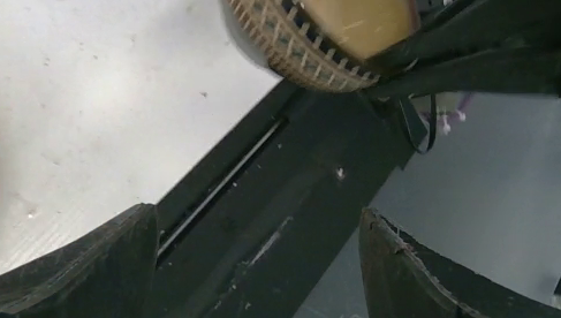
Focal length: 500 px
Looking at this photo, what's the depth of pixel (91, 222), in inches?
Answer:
Approximately 14.0 in
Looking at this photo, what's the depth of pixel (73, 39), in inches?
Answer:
Approximately 13.7 in
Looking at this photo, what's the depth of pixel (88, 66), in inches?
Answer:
Approximately 14.0 in
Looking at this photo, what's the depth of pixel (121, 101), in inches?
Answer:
Approximately 14.5 in
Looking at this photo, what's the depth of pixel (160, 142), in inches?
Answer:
Approximately 15.2 in
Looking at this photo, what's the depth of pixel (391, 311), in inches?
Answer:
Approximately 4.2 in
